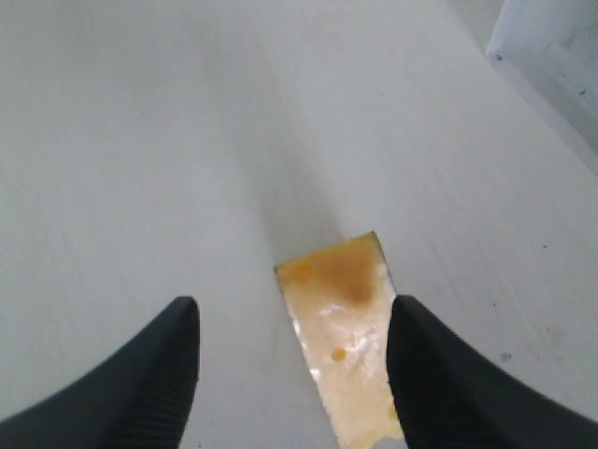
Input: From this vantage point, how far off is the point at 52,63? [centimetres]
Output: Estimated at 25.2 centimetres.
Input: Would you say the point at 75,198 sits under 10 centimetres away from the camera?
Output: No
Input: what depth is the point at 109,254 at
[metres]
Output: 0.193 metres or so.
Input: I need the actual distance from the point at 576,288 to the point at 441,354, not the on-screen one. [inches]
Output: It comes to 4.6 inches.
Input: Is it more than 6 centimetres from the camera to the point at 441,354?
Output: Yes
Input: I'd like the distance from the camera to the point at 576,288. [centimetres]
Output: The point at 576,288 sits about 17.4 centimetres away.
